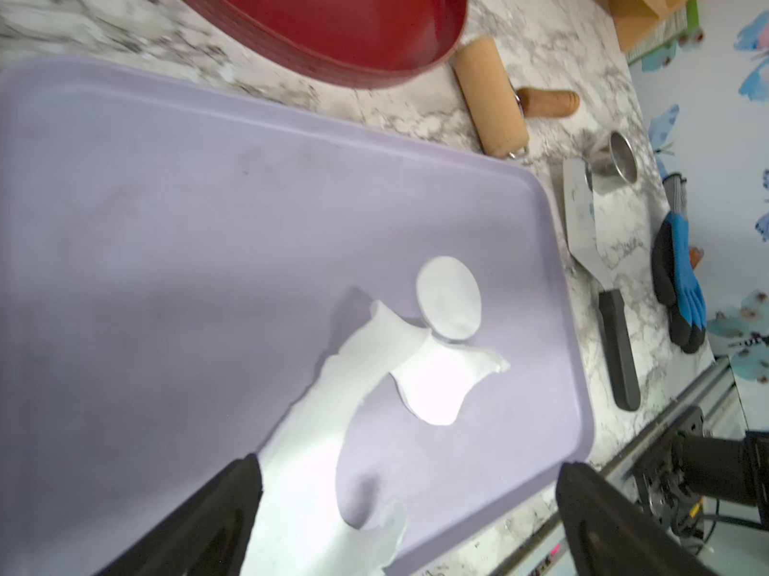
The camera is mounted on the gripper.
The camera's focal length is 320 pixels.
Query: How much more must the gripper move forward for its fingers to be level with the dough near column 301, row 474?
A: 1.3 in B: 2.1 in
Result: B
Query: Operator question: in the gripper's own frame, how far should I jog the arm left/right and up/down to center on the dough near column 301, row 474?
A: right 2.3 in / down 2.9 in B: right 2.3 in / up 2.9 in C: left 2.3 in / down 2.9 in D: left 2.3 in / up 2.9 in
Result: C
